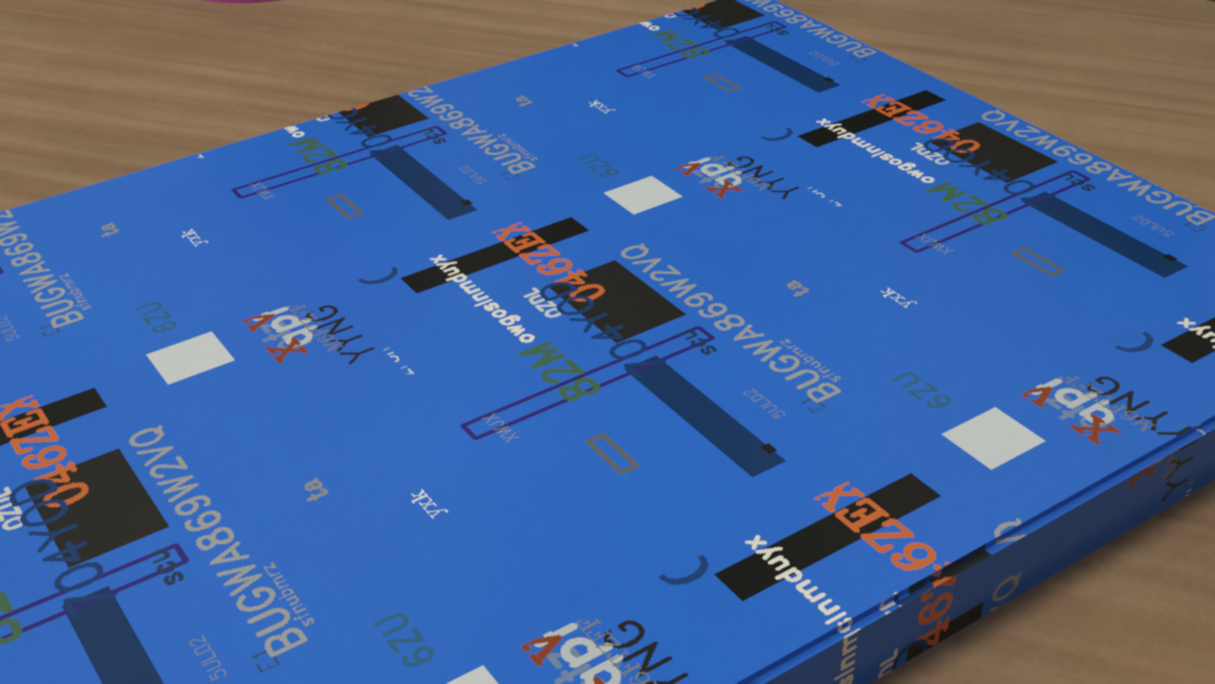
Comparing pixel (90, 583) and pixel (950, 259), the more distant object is pixel (950, 259).
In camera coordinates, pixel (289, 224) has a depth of 22.4 cm.
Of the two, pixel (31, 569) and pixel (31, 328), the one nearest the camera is pixel (31, 569).
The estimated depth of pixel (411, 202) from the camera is 22.9 cm.
